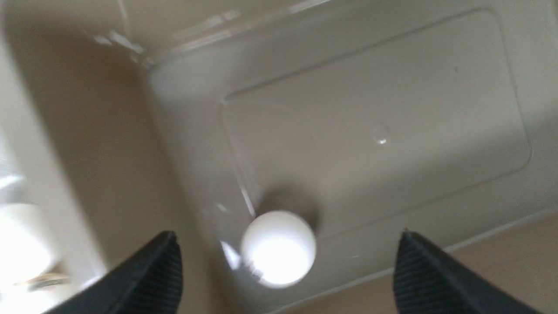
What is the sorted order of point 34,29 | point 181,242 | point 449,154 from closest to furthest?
point 34,29 < point 181,242 < point 449,154

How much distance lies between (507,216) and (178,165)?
0.674 ft

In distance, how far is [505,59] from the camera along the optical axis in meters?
0.237

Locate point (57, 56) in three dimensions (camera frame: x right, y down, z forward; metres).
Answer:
(-0.089, -0.042, 0.157)

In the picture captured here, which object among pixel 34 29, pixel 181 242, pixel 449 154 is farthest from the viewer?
pixel 449 154

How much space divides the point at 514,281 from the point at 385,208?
77mm

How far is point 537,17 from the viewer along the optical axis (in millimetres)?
237

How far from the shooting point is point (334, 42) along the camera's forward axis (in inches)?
8.96

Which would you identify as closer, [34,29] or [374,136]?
[34,29]

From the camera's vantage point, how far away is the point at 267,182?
234mm

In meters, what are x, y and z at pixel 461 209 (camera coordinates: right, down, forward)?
(0.112, 0.030, 0.245)

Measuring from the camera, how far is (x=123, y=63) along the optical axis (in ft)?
0.682

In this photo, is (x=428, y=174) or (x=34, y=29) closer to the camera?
(x=34, y=29)

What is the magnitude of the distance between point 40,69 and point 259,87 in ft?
0.367

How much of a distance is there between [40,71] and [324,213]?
0.531 ft

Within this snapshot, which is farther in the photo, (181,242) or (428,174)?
(428,174)

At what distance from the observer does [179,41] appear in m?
0.221

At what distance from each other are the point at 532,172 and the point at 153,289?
24.2 centimetres

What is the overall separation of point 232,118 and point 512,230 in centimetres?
18.6

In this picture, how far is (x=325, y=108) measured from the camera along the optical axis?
0.232 m

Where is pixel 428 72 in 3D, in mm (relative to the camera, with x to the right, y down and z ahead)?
(88, -53, 234)

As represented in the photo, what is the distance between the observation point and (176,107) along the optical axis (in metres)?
0.225

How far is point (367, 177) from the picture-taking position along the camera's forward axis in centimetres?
23.8
